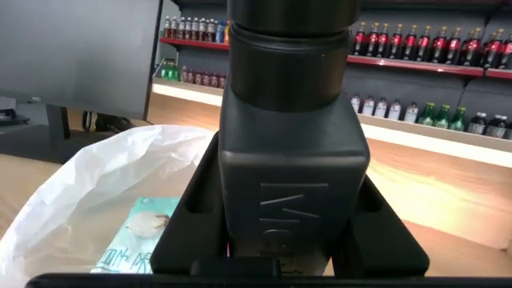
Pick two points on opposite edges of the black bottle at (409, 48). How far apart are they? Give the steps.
Actual size ≈ 17.4 cm
Endpoints: (409, 59), (410, 31)
Apparent size = √((410 - 409)² + (59 - 31)²) = 28 px
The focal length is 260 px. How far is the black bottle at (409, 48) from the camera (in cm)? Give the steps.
Depth = focal length · actual size / apparent size = 260 · 17.4 / 28 = 161.6 cm
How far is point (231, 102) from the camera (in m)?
0.073
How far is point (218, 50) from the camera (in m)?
2.155
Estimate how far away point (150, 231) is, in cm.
25.9
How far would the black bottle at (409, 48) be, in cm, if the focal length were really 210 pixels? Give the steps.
Depth = focal length · actual size / apparent size = 210 · 17.4 / 28 = 130.5 cm
